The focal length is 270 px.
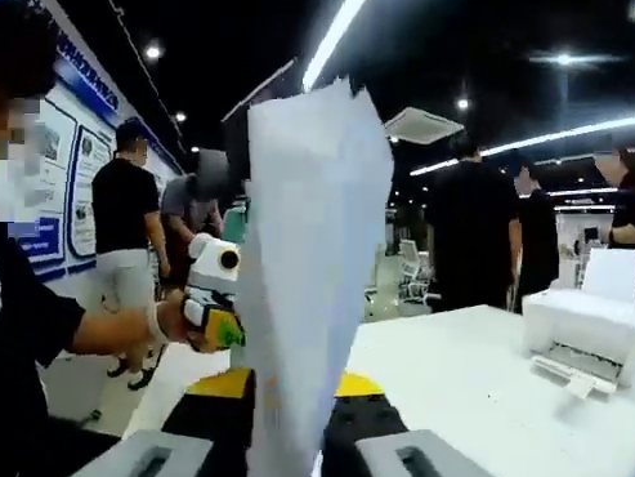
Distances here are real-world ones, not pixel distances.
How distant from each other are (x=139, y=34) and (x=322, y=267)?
3.051m

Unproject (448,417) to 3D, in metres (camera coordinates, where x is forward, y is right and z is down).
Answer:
(0.328, 0.222, 0.278)

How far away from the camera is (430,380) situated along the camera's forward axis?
453 mm

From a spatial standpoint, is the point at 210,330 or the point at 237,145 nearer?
the point at 210,330

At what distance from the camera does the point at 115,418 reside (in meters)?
0.921

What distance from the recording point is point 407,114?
9.248 ft

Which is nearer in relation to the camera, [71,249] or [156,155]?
[71,249]

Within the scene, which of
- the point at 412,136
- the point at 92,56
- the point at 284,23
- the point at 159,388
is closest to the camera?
the point at 159,388

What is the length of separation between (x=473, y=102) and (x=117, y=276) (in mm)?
4072

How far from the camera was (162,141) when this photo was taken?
3.651m

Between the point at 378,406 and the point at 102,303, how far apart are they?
9.215 feet

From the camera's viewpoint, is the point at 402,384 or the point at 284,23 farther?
the point at 284,23

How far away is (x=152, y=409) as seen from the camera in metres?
0.303

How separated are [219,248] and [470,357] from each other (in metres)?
0.612

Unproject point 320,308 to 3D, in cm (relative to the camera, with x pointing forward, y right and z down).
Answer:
(7.2, 0.1, 1.9)

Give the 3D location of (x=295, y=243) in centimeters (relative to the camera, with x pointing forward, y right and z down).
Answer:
(7.3, -0.6, 0.1)

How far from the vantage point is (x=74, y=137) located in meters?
1.330

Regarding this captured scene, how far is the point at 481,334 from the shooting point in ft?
2.252

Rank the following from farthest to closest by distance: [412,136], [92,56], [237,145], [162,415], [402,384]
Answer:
[412,136], [92,56], [237,145], [402,384], [162,415]

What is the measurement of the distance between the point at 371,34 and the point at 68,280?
3343mm

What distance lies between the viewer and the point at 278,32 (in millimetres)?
2040

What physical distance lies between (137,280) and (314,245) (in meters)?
1.748

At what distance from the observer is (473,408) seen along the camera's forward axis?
13.32 inches
